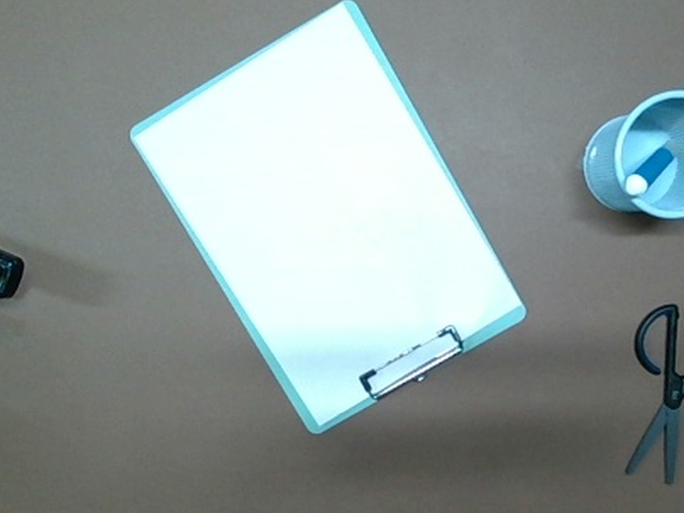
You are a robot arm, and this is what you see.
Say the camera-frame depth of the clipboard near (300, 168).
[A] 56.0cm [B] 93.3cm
A
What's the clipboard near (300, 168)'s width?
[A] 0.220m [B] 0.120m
A
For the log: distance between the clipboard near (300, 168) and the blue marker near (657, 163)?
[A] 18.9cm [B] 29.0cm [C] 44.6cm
B
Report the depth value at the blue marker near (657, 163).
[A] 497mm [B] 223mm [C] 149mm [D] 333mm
A
